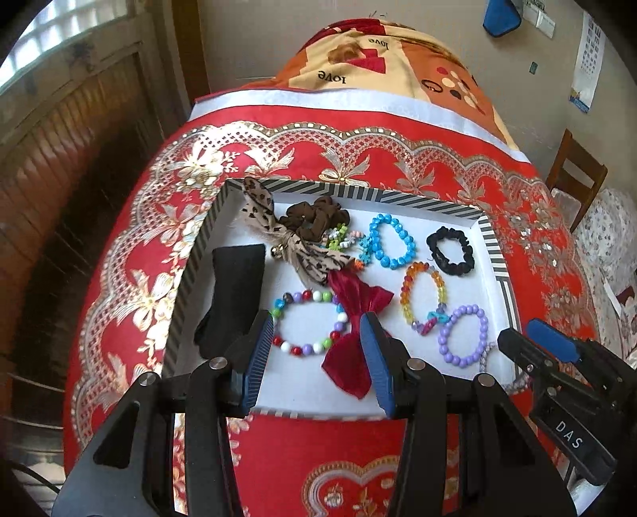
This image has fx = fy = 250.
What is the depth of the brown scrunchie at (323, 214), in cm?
25.5
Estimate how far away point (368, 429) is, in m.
0.17
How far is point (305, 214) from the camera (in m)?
0.25
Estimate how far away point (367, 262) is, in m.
0.25
